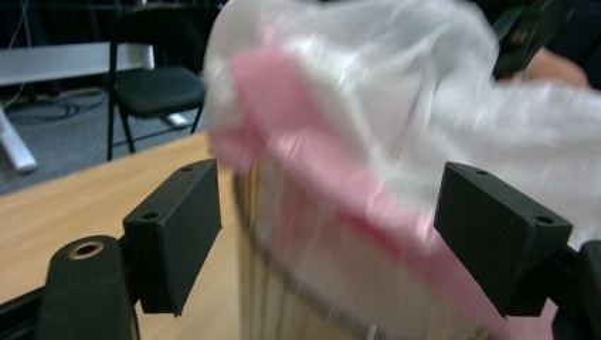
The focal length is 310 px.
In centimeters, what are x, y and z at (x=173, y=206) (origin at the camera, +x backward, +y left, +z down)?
(-7.0, 2.9, 0.8)

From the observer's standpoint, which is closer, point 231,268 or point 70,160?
point 231,268

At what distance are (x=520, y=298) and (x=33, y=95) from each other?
2333mm

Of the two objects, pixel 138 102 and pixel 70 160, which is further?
pixel 70 160

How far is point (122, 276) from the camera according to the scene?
5.4 cm

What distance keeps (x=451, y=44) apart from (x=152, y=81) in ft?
4.24

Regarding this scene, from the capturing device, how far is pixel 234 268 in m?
0.41

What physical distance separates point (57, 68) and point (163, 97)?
3.297ft

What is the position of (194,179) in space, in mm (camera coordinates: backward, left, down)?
(-84, 29, 3)

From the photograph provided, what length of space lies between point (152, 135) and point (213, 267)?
141.5 centimetres

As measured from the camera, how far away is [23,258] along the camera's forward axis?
1.224 feet

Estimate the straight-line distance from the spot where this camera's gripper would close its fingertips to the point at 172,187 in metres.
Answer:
0.06

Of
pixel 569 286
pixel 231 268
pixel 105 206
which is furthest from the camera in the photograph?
pixel 105 206

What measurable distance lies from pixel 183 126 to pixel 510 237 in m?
1.83

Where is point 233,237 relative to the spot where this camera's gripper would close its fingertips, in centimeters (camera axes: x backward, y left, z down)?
(-33.8, 10.7, 9.3)

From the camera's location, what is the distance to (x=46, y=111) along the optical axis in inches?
68.56

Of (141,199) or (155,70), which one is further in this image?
(155,70)

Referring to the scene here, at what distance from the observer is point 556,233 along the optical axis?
0.205 ft

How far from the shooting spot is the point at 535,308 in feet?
0.22

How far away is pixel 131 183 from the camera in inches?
20.09

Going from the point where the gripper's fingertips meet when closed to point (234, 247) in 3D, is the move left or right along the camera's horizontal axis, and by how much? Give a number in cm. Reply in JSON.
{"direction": "left", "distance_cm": 10.2}

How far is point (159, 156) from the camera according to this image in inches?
22.85

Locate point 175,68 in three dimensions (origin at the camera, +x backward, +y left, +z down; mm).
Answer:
(-1400, 568, -462)

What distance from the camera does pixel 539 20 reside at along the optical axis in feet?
0.56

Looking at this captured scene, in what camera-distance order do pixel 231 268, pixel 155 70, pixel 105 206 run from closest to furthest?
1. pixel 231 268
2. pixel 105 206
3. pixel 155 70

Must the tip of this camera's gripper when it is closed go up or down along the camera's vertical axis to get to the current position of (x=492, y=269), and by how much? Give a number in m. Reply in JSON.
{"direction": "down", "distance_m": 0.017}

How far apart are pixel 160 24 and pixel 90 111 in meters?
1.18
